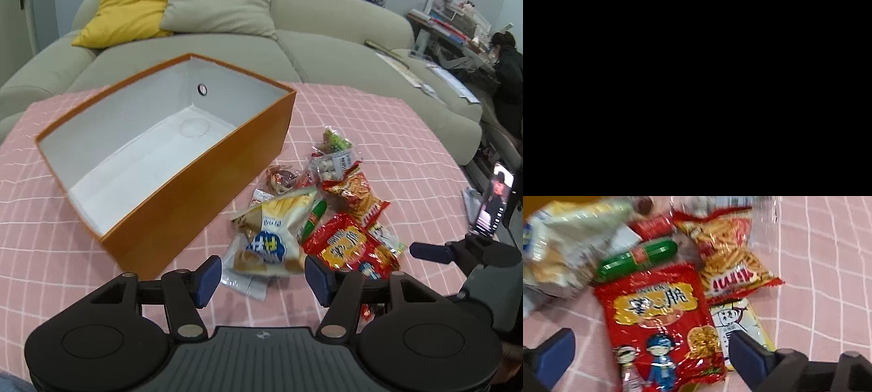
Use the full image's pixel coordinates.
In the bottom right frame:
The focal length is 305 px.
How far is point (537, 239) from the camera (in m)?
0.200
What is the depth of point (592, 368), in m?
0.223
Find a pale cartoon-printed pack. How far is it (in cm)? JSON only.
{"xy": [734, 321], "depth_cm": 23.8}
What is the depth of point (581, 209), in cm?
22.1
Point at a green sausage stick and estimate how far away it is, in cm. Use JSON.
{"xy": [637, 258], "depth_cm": 26.8}
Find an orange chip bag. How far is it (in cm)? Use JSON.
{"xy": [721, 248], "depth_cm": 24.5}
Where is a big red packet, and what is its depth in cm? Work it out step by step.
Position in the image: (657, 329)
Opposite edges: (611, 347), (713, 327)
Size in pixels = √((713 - 611)² + (347 - 327)²) = 104 px
Actual size ≈ 7.4 cm
Distance from the camera = focal length · actual size / size in pixels = 305 · 7.4 / 104 = 21.7 cm
